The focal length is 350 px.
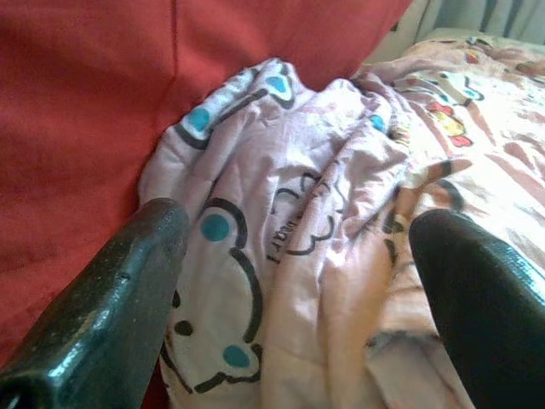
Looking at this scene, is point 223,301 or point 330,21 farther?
point 330,21

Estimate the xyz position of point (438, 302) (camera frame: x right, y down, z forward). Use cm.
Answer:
(4.2, 2.5, 8.7)

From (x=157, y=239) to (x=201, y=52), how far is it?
246mm

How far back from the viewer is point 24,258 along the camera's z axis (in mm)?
243

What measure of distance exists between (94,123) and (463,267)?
230mm

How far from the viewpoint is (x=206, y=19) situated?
10.32 inches

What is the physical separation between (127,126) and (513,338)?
265mm

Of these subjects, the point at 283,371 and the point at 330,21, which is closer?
the point at 283,371

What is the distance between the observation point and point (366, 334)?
0.272 meters

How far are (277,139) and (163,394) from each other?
1.081 ft

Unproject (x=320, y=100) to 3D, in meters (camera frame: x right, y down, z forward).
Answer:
(0.057, -0.125, 0.418)

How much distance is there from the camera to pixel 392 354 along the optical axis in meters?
0.246

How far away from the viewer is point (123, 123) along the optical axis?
0.254 meters

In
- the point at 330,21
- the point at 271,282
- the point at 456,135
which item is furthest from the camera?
the point at 456,135

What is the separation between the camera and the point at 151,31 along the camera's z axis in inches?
8.48

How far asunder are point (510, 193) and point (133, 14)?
364mm

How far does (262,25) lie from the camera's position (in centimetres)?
35.6

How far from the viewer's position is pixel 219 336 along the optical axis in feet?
1.114

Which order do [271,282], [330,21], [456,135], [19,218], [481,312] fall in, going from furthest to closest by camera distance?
1. [456,135]
2. [330,21]
3. [271,282]
4. [19,218]
5. [481,312]

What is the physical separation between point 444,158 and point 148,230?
15.34 inches

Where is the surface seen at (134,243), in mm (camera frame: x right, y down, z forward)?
(-29, 8, 72)

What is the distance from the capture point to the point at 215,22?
27.7 cm

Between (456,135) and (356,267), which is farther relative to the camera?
(456,135)
